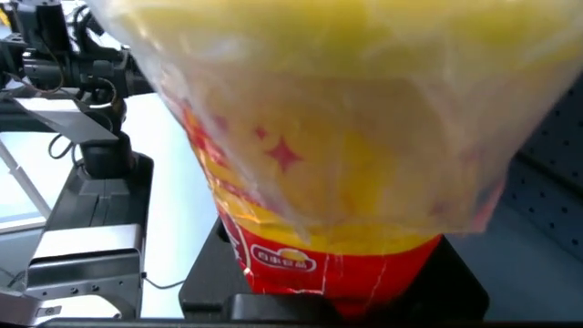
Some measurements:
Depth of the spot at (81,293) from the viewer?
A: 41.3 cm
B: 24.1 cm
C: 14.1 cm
A
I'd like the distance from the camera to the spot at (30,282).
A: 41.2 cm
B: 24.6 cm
A
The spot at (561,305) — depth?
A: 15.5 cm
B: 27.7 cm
B
